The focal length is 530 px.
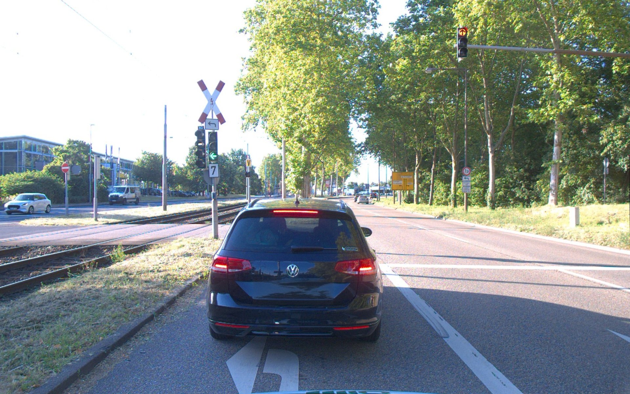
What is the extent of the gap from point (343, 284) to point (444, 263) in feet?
25.2

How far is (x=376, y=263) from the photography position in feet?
16.2

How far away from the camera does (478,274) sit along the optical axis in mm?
10582

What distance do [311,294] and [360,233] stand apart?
2.37 ft

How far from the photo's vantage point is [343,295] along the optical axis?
4.74 meters

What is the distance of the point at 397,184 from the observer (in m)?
67.7

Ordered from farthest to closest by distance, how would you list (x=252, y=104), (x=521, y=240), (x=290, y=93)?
(x=252, y=104), (x=290, y=93), (x=521, y=240)

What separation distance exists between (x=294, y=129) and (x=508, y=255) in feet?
96.0

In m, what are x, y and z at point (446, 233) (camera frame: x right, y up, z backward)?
(5.29, -1.57, -22.18)

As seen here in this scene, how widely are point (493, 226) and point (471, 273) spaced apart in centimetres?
1758

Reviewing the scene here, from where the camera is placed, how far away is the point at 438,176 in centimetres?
7665

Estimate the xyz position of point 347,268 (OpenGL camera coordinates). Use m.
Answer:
(0.25, -0.64, -4.78)

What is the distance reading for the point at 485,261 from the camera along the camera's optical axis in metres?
12.5

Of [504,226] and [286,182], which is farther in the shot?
[286,182]

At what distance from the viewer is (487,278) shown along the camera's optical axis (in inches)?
391

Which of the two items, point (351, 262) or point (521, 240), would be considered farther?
point (521, 240)

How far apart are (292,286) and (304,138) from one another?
3748 centimetres

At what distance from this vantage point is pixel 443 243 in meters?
17.4

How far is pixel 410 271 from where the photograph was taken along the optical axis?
35.2 ft

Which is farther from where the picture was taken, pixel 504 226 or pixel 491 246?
pixel 504 226

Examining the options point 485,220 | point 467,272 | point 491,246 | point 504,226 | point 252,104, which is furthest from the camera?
point 252,104

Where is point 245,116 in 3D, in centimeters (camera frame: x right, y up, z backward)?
(-918, 906, -6525)

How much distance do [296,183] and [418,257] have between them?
2809 centimetres
